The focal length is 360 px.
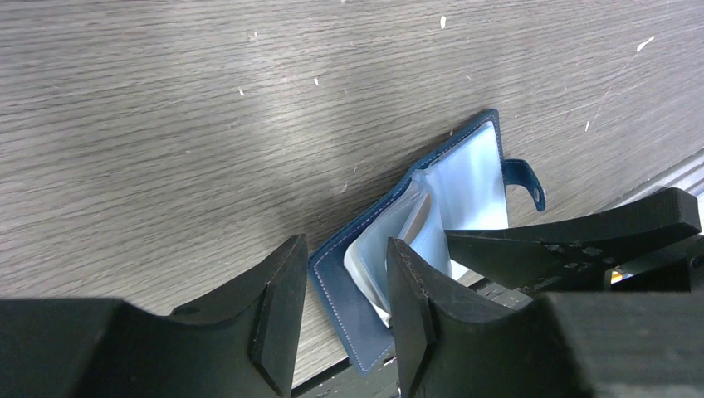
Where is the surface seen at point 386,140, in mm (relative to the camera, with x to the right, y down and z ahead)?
(19, -32, 194)

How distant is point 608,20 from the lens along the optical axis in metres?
0.27

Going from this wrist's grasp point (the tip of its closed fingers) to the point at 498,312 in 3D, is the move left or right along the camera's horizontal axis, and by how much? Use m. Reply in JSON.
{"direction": "right", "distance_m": 0.033}

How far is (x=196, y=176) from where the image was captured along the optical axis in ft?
0.49

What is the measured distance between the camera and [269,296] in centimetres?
8.3

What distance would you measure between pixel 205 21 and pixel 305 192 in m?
0.08

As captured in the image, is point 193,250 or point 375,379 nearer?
point 193,250

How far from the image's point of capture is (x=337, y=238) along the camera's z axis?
175mm

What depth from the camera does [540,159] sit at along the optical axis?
0.904 feet

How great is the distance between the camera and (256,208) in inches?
6.61

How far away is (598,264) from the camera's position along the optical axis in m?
0.17

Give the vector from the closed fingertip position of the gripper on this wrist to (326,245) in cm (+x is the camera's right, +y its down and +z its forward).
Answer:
(-0.9, 0.4, 2.5)

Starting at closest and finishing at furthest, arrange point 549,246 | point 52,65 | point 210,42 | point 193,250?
point 52,65 → point 210,42 → point 193,250 → point 549,246

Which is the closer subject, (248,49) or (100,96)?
(100,96)

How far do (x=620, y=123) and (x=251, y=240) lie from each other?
1.125 feet

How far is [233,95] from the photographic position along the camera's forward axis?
0.15 metres

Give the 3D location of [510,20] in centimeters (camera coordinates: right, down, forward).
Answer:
(9.5, -10.8, 21.4)

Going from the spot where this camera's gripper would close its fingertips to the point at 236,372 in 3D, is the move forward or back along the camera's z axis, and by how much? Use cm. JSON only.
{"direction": "back", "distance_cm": 9.0}

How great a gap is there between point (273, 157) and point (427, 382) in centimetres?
12.1

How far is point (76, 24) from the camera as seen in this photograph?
116 mm

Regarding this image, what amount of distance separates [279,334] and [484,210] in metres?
0.19

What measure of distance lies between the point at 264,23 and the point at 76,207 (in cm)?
10.0

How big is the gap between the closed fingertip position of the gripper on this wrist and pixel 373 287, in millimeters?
42

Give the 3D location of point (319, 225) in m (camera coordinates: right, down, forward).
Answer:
(-0.017, 0.014, 0.189)

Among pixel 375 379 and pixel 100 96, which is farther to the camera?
pixel 375 379

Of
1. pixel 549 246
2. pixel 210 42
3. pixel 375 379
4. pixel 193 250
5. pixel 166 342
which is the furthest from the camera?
pixel 375 379

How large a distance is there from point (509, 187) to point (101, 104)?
25.1cm
